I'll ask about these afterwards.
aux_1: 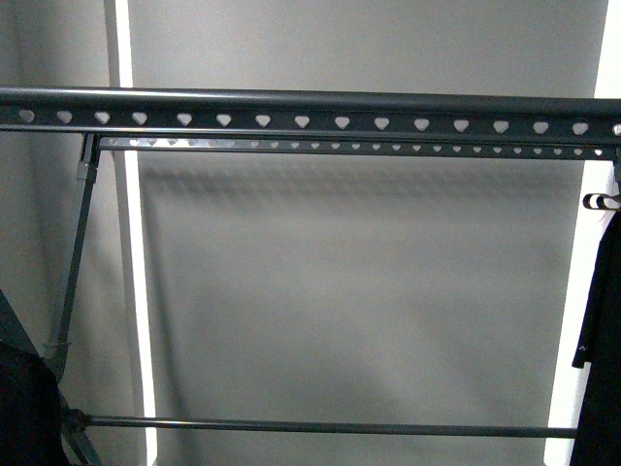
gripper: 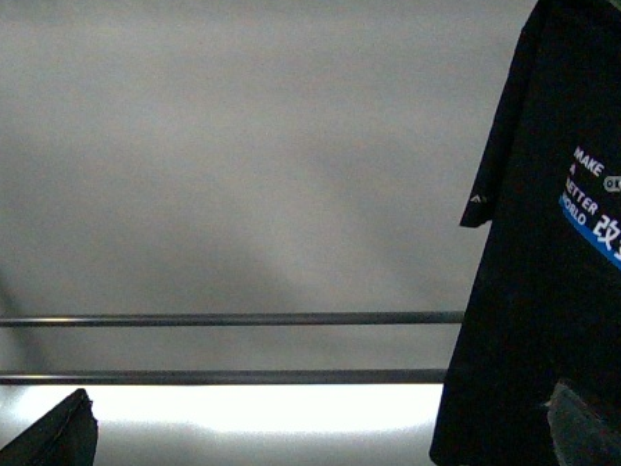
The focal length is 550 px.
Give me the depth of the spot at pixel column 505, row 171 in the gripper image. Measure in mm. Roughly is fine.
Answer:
758
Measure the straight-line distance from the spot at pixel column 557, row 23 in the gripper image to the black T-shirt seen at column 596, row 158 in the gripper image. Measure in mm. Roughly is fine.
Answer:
161
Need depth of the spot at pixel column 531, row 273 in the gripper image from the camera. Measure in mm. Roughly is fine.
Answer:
744
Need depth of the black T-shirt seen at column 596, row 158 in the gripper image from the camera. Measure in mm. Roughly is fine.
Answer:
647
